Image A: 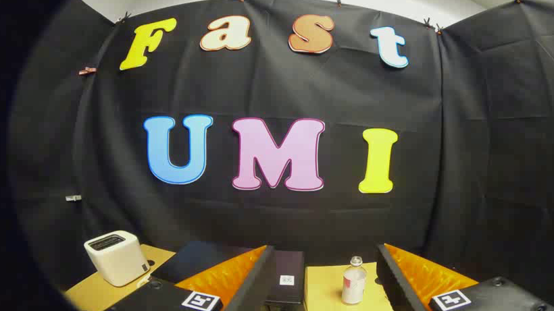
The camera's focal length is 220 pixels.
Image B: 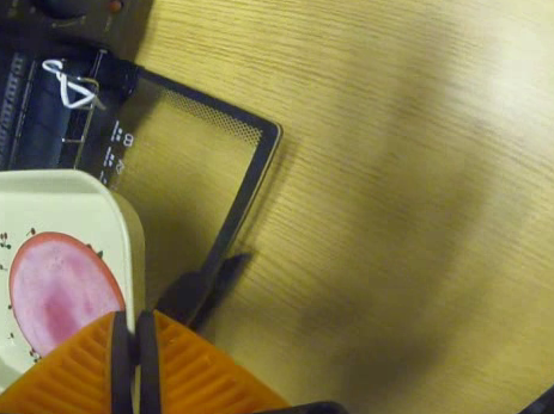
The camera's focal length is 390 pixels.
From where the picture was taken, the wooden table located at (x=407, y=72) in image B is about 17.9 centimetres away.
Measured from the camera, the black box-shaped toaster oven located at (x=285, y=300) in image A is 31.2 centimetres away.
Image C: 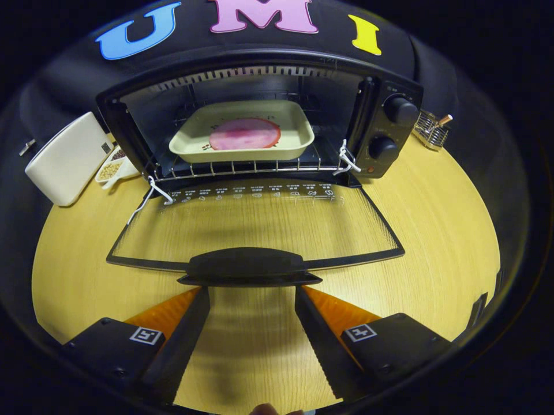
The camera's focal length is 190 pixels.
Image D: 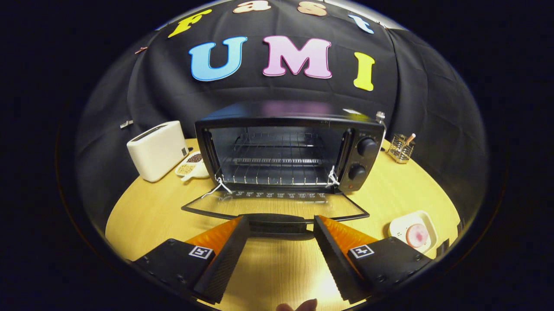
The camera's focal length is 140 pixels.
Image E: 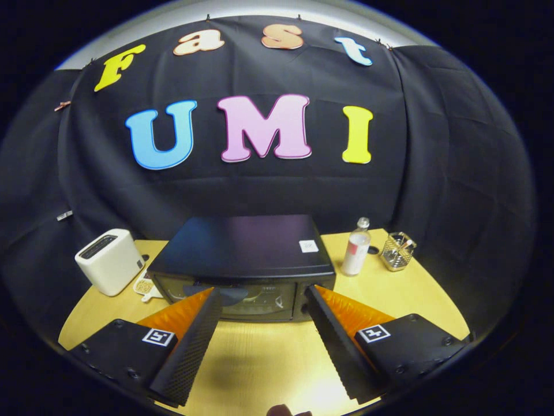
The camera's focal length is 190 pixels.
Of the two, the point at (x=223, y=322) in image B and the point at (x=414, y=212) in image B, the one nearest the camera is the point at (x=414, y=212) in image B.
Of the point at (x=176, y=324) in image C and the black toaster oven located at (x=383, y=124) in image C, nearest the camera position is the point at (x=176, y=324) in image C.
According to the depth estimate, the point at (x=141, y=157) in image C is 16.5 centimetres from the camera.
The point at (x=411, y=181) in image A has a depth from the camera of 83.5 centimetres.
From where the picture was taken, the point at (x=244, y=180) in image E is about 73.1 centimetres away.
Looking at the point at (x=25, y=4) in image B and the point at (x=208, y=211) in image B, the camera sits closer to the point at (x=25, y=4) in image B.
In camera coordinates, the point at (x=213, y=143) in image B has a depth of 22.8 centimetres.
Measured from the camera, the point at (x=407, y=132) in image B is 18.6 centimetres away.
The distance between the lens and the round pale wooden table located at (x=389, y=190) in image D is 29.8 centimetres.
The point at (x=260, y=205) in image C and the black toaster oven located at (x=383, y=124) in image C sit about 17.6 centimetres from each other.
